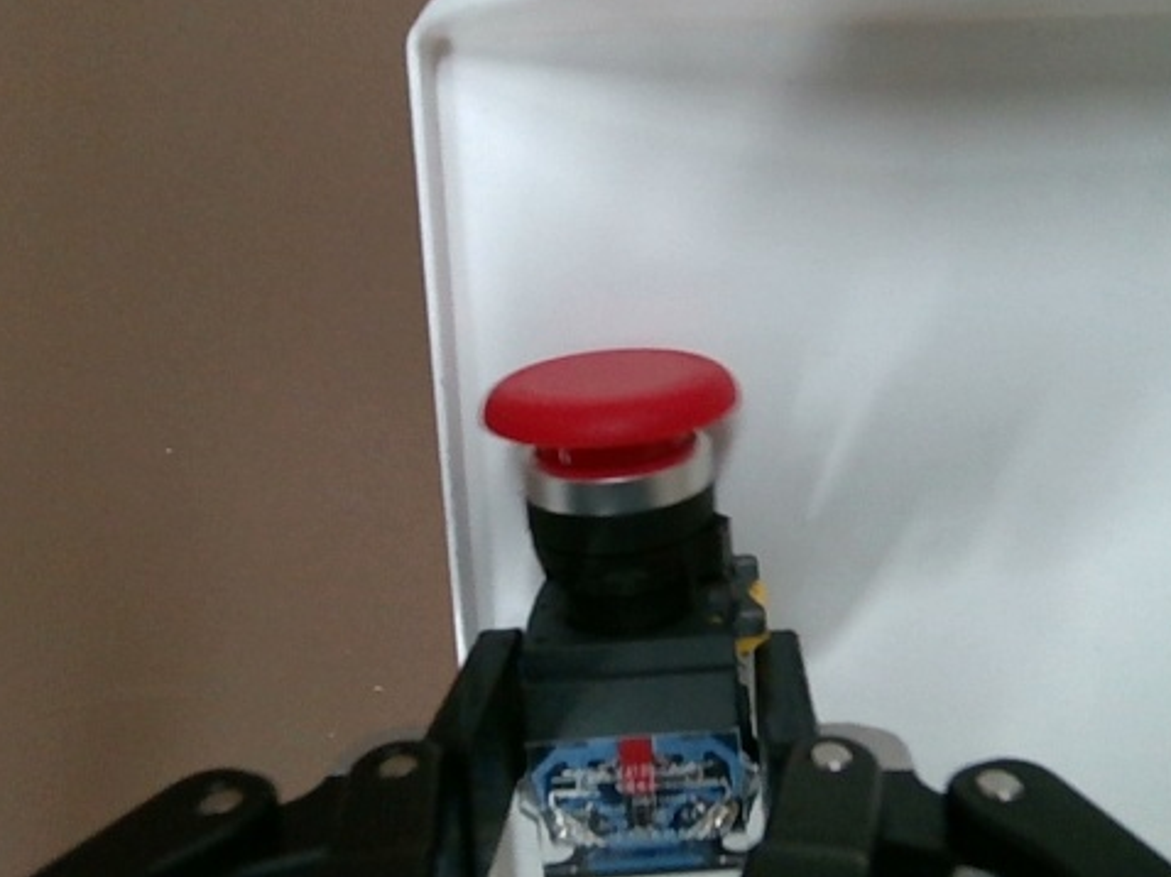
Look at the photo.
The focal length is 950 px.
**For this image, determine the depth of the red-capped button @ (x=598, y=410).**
13.3 cm or so.

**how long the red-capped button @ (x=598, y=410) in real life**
Around 3.7 cm long.

